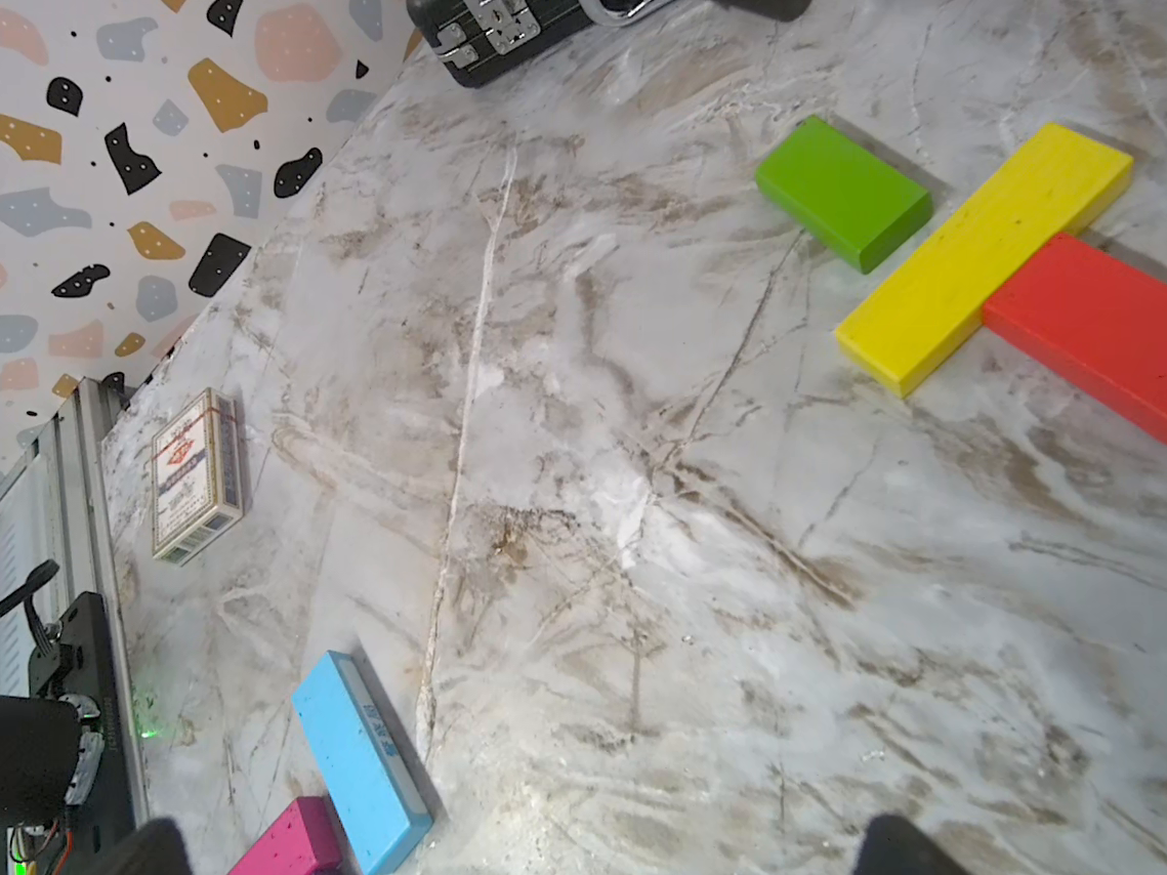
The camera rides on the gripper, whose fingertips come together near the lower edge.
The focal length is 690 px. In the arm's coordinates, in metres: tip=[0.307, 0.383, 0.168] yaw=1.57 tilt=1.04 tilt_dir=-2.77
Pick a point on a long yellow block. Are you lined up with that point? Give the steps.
Long yellow block: at (1064, 176)
Spot straight below the gripper: (788, 849)
Error right in the image ≈ 0.117 m
Error up in the image ≈ 0.174 m
Image right, in the arm's axes = (cos(yaw), sin(yaw)) = (cos(1.57), sin(1.57)) = (0.001, 1.000)
Image up, in the arm's axes = (-sin(yaw), cos(yaw)) = (-1.000, 0.001)
Move = error right × image right + error up × image up = 0.117 × (0.001, 1.000) + 0.174 × (-1.000, 0.001) = (-0.174, 0.117) m
Goal = tip + move = (0.307, 0.383) + (-0.174, 0.117) = (0.133, 0.500) m
Distance to move = √((-0.174)² + 0.117²) = 0.210 m
Lined up (within 0.02 m)? 0.210 ≥ 0.02, so no
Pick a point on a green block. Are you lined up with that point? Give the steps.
Green block: at (844, 194)
Spot straight below the gripper: (788, 849)
Error right in the image ≈ 0.058 m
Error up in the image ≈ 0.199 m
Image right, in the arm's axes = (cos(yaw), sin(yaw)) = (cos(1.57), sin(1.57)) = (0.001, 1.000)
Image up, in the arm's axes = (-sin(yaw), cos(yaw)) = (-1.000, 0.001)
Move = error right × image right + error up × image up = 0.058 × (0.001, 1.000) + 0.199 × (-1.000, 0.001) = (-0.199, 0.058) m
Goal = tip + move = (0.307, 0.383) + (-0.199, 0.058) = (0.108, 0.441) m
Distance to move = √((-0.199)² + 0.058²) = 0.207 m
Lined up (within 0.02 m)? 0.207 ≥ 0.02, so no
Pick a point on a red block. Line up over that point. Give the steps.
Red block: at (1159, 356)
Spot straight below the gripper: (788, 849)
Error right in the image ≈ 0.120 m
Error up in the image ≈ 0.111 m
Image right, in the arm's axes = (cos(yaw), sin(yaw)) = (cos(1.57), sin(1.57)) = (0.001, 1.000)
Image up, in the arm's axes = (-sin(yaw), cos(yaw)) = (-1.000, 0.001)
Move = error right × image right + error up × image up = 0.120 × (0.001, 1.000) + 0.111 × (-1.000, 0.001) = (-0.111, 0.120) m
Goal = tip + move = (0.307, 0.383) + (-0.111, 0.120) = (0.196, 0.503) m
Distance to move = √((-0.111)² + 0.120²) = 0.163 m
Already lined up (within 0.02 m)? 0.163 ≥ 0.02, so no
